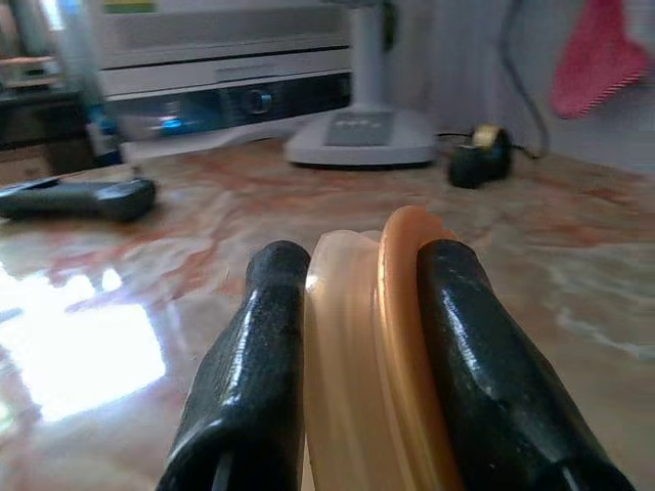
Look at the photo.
Q1. Between point (x=87, y=321) and point (x=331, y=381), which is at greater depth? Tell me briefly.
A1. Of point (x=87, y=321) and point (x=331, y=381), the more distant from the viewpoint is point (x=87, y=321).

Q2. Can you tell how much farther the camera is from point (x=218, y=160) than from point (x=447, y=203)? [cm] Tell me briefly.
A2. The difference in camera distance, point (x=218, y=160) minus point (x=447, y=203), is 21.9 cm.

Q3. Could you check if point (x=631, y=270) is closer to the camera than 70 cm? Answer yes or no.
A3. Yes.

Q4. the depth at point (x=73, y=223)? [cm] Tell me briefly.
A4. From where the picture was taken, point (x=73, y=223) is about 49.1 cm away.

Q5. In three-dimensional space, how far apart are point (x=73, y=223) and point (x=218, y=160)? [cm] Tell me briefly.
A5. As the crow flies, point (x=73, y=223) to point (x=218, y=160) is 27.4 cm.

